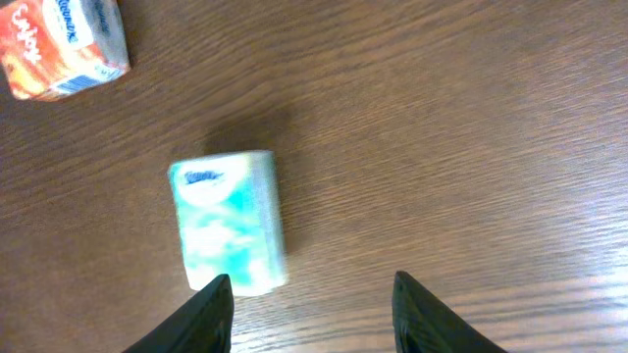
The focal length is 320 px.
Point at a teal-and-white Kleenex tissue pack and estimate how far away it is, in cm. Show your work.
Position in the image: (223, 184)
Edges: (219, 155), (237, 294)
Apparent size = √((237 - 219)² + (294 - 155)²) = 140 px
Real size ≈ 7.1 cm
Depth = focal length · real size / apparent size = 320 · 7.1 / 140 = 16.2 cm
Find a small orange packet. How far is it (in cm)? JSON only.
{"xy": [64, 55], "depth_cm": 18.2}
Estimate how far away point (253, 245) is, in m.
0.157
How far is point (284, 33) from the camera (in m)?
0.176
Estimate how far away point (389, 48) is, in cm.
16.4
